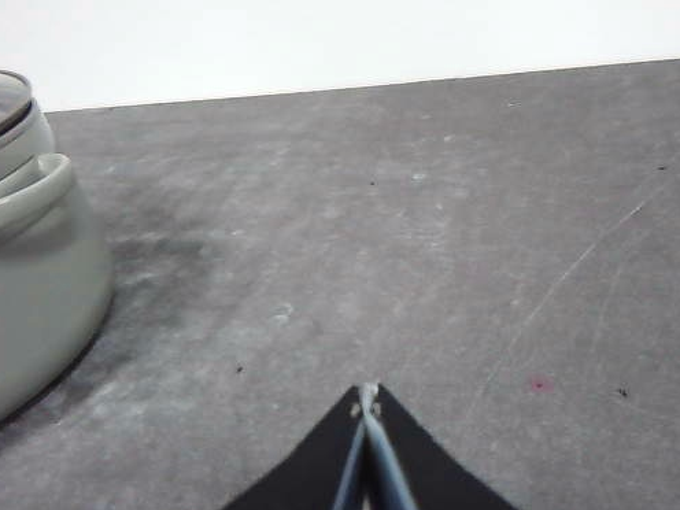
What's the range from the camera to pixel column 347, row 187? Answer in cm. Roughly is fine. 53cm
What's the range from the camera to pixel column 195, row 475? Answer in cm. Roughly is fine. 28cm
What's the range from the camera to pixel column 87, row 501? Answer in cm. Roughly is fine. 28cm
